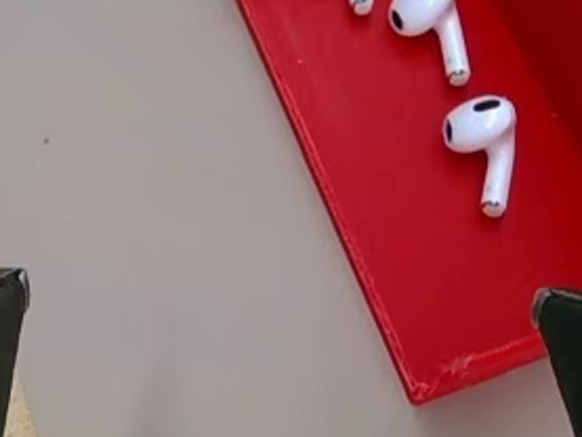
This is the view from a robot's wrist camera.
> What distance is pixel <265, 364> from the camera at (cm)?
About 18.9 cm
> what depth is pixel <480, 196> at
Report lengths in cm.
About 21.5 cm
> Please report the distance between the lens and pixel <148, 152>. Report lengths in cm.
About 20.9 cm
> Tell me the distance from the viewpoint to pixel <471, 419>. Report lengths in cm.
About 19.1 cm
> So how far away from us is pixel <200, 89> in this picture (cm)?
About 21.9 cm
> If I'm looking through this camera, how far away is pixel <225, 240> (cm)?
About 20.1 cm
